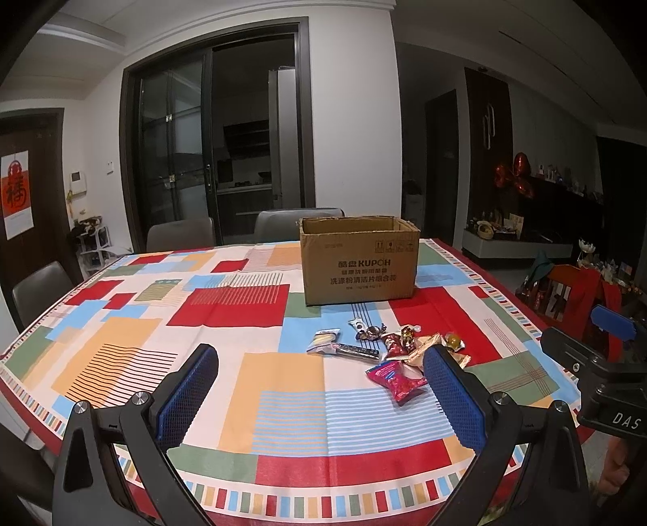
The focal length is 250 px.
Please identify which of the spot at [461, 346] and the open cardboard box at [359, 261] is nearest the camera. spot at [461, 346]
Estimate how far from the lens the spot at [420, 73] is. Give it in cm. 241.8
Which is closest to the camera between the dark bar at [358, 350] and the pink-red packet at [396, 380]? pink-red packet
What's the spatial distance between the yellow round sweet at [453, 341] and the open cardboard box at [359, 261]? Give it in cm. 22.5
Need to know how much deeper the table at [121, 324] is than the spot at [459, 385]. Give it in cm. 36.0
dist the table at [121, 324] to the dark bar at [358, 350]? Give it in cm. 52.4
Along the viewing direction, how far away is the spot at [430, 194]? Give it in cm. 331.1
